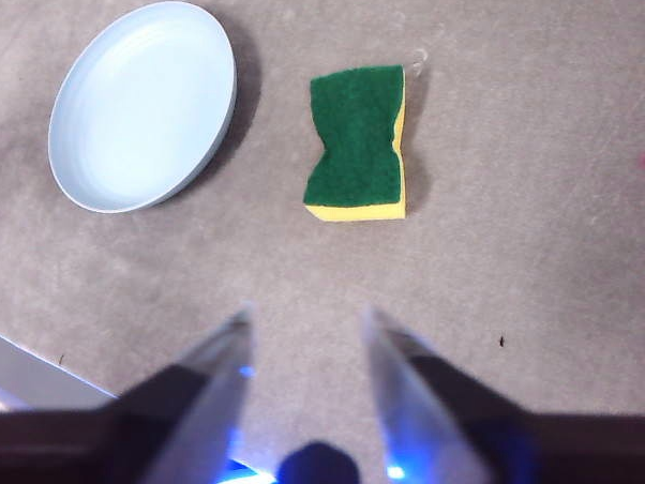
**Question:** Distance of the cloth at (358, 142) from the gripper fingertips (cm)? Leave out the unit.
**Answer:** 20.4

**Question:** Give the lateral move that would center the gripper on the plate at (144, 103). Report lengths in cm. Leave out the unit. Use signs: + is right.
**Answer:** -15.1

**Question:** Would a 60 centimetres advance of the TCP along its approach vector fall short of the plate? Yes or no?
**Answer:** no

